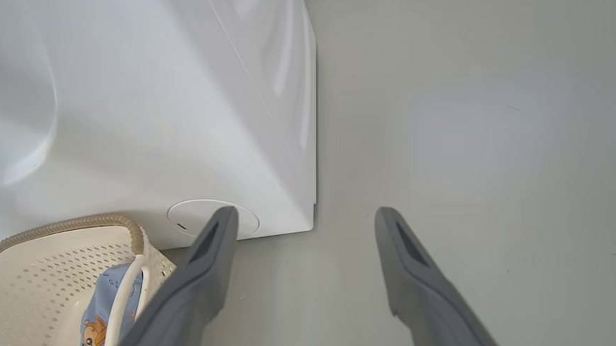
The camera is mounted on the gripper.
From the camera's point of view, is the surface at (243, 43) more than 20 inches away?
No.
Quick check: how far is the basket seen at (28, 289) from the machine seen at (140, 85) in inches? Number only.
15.9
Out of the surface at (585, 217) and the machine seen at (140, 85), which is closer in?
machine seen at (140, 85)
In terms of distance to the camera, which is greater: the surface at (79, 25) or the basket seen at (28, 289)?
basket seen at (28, 289)
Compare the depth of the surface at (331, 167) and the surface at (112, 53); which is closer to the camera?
surface at (112, 53)
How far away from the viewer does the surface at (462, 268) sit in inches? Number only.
14.4
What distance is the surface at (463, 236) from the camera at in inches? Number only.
15.1
